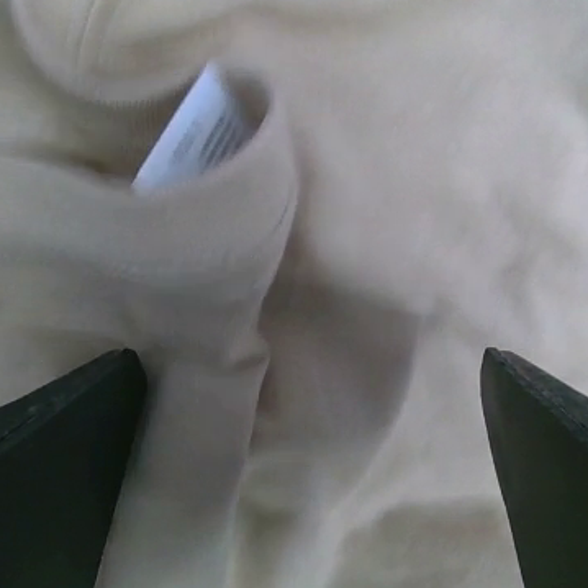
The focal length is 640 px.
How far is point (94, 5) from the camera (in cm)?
12.8
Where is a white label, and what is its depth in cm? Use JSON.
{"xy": [195, 140], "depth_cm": 13.8}
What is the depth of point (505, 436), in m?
0.132
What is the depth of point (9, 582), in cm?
9.1
